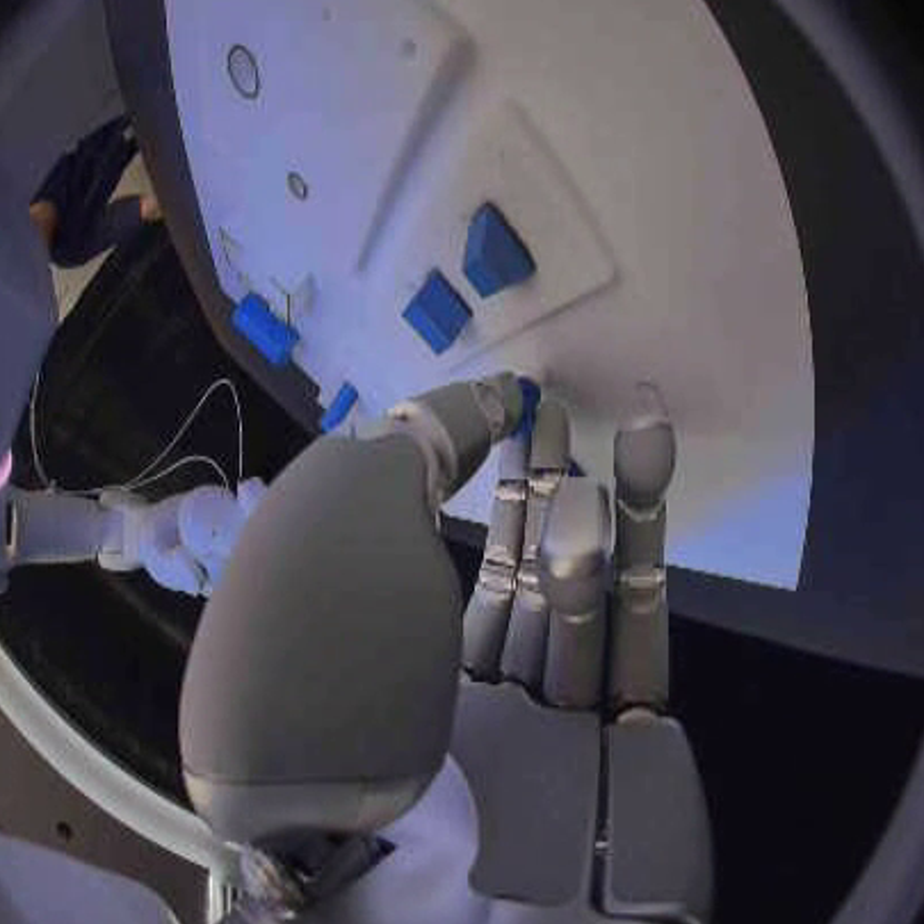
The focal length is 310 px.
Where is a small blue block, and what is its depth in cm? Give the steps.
Position in the image: (493, 261)
Opposite edges: (471, 228), (511, 283)
Size in the image = √((511 - 471)² + (283 - 228)²) = 68 px
Physical size ≈ 1.9 cm
Depth = focal length · physical size / size in the image = 310 · 1.9 / 68 = 8.7 cm
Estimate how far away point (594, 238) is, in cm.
7.1
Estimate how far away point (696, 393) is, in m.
0.088
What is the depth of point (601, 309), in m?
0.092
